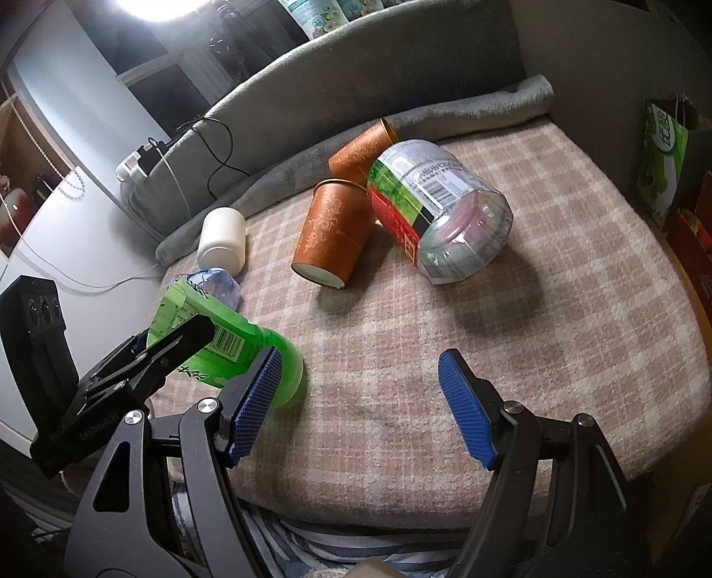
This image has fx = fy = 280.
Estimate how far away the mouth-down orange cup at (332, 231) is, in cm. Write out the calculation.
True size: about 5.7 cm
Opposite edges: (304, 223), (365, 242)
Size in pixels = sqrt((365 - 304)^2 + (242 - 223)^2) = 64 px
Depth = focal length * true size / size in pixels = 280 * 5.7 / 64 = 24.9 cm
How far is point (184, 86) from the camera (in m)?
0.759
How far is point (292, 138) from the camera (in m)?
0.383
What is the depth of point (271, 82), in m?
0.305
